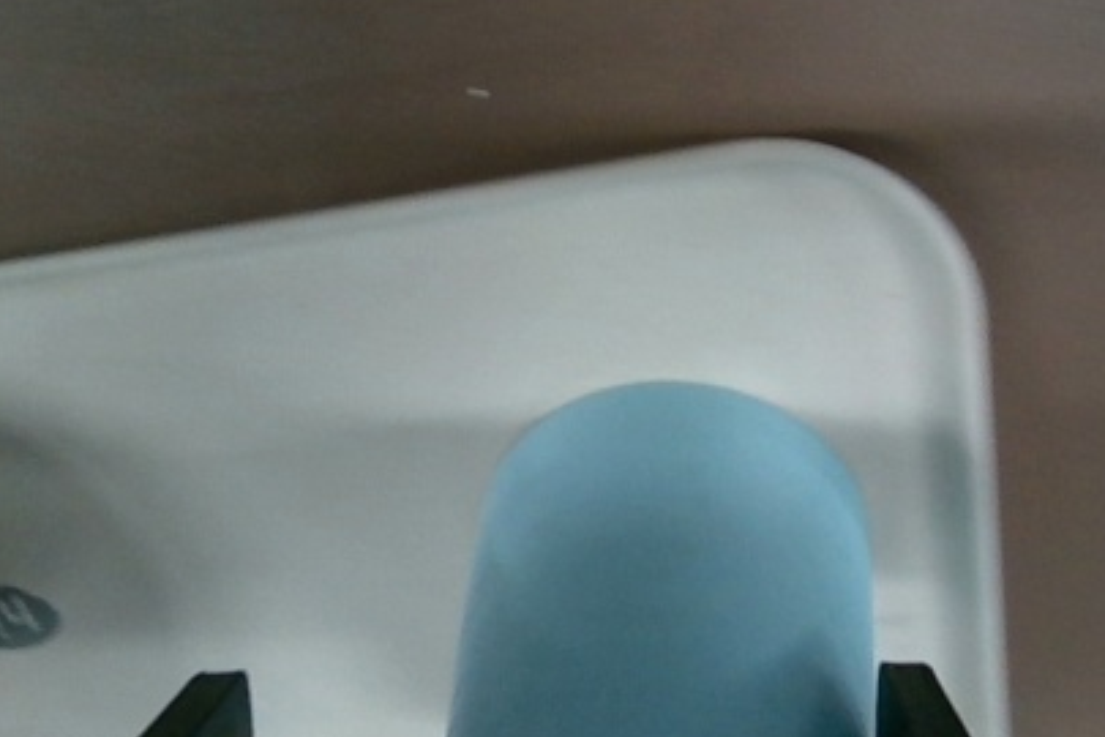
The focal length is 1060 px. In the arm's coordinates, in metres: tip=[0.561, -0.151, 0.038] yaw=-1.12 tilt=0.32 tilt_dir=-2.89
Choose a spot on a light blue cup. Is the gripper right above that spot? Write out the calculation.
Light blue cup: pixel (661, 732)
Going straight down, the gripper lands at: (595, 527)
Gap right in the picture ~ 0.016 m
Gap up in the picture ~ 0.022 m (as if seen from straight overhead; perspective puts the point's pixel below the landing spot)
Picture right, in the arm's axes = (cos(yaw), sin(yaw)) = (cos(-1.12), sin(-1.12)) = (0.436, -0.900)
Picture up, in the arm's axes = (-sin(yaw), cos(yaw)) = (0.900, 0.436)
Move = gap right * picture right + gap up * picture up = 0.016 * (0.436, -0.900) + 0.022 * (0.900, 0.436) = (0.027, -0.005) m
Goal = tip + move = (0.561, -0.151) + (0.027, -0.005) = (0.588, -0.156) m
Length of the move = sqrt(0.027**2 + (-0.005)**2) = 0.027 m
Lined up (within 0.02 m)? 0.027 >= 0.02, so no
